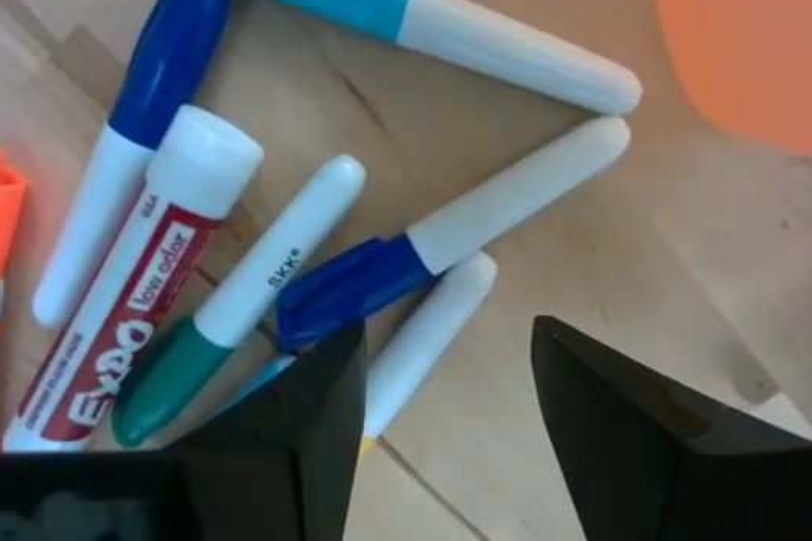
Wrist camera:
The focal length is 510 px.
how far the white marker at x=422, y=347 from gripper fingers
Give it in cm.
The straight-line distance between the gripper tips and the white marker at x=422, y=347 is 1.3 cm.
